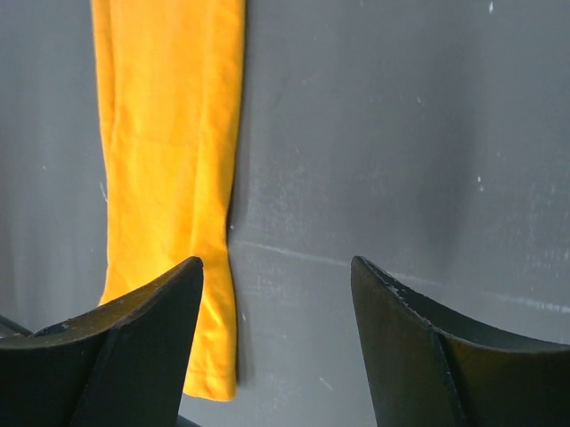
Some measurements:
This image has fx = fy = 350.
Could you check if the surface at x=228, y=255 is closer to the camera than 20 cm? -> no
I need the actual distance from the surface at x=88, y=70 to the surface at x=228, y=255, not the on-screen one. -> I'd say 235 mm.
